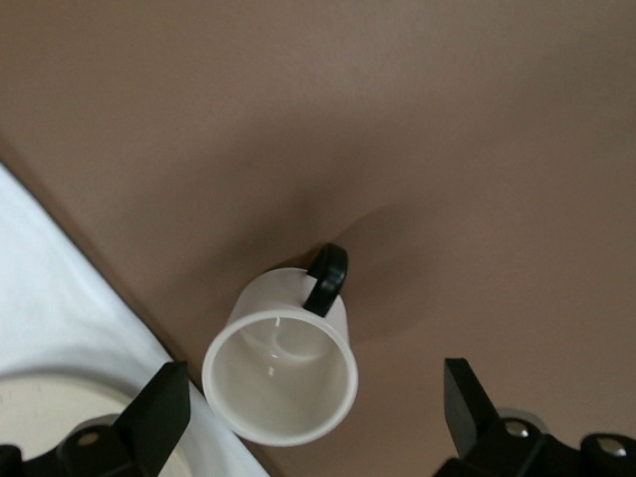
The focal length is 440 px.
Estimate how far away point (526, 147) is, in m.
0.324
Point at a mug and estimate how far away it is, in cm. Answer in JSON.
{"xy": [279, 365], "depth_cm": 35.6}
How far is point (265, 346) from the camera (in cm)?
35.6
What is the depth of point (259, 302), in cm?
28.5
